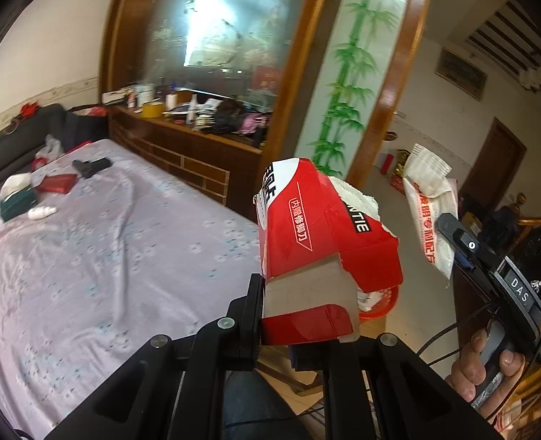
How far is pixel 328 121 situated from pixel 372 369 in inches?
27.20

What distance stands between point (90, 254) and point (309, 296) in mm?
450

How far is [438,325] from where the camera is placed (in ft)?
4.18

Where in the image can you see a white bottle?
(41, 211)

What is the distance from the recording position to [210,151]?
2.303 ft

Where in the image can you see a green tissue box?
[16, 200]

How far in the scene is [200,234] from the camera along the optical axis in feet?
1.45

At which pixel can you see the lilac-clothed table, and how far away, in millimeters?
(115, 264), 328 millimeters

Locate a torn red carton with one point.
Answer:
(320, 249)

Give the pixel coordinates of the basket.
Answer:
[378,305]

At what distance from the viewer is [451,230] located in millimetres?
145

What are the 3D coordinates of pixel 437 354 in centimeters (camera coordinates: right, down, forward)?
(127.1, 101.8, 105.6)

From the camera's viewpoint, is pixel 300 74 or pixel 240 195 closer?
pixel 300 74

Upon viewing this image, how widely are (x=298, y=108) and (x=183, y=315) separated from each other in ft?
1.94

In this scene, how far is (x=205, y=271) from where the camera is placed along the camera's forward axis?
0.38m

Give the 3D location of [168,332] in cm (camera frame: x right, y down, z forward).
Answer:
(-15.4, 16.8, 27.0)

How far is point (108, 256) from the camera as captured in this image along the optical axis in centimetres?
33.5

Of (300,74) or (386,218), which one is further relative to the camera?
(386,218)

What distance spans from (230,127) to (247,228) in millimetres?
375

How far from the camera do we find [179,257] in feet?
1.26

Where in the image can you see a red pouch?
[57,182]

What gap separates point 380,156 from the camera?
143.07 inches

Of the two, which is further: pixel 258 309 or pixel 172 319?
pixel 172 319
